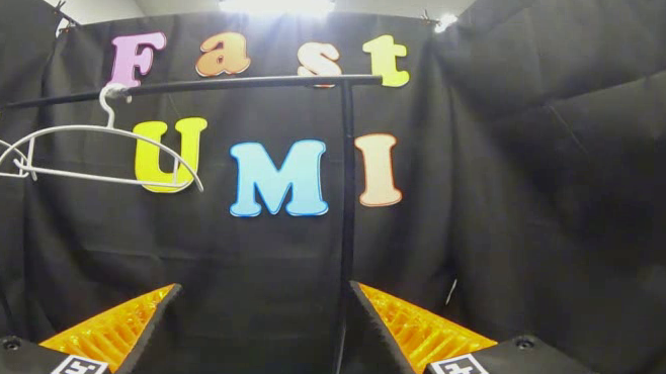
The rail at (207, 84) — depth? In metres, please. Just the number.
0.450

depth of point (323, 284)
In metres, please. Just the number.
1.129

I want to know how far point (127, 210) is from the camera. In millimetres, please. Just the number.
985

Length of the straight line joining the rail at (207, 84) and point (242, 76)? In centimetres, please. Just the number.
79.1

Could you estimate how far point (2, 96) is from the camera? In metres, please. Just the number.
0.694

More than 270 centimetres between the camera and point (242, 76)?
no

